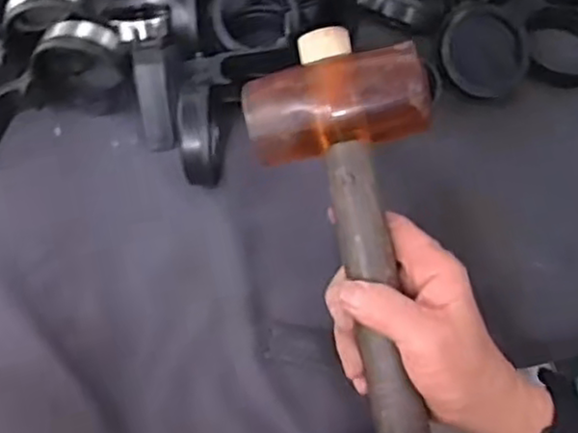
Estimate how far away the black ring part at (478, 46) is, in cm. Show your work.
Endpoints: (483, 3), (483, 102)
Actual span ≈ 7.3 cm
Span in pixels = 102 − 3 = 99 px
Focal length ≈ 690 px
Distance from the camera = focal length × actual span / span in pixels = 690 × 7.3 / 99 = 50.9 cm
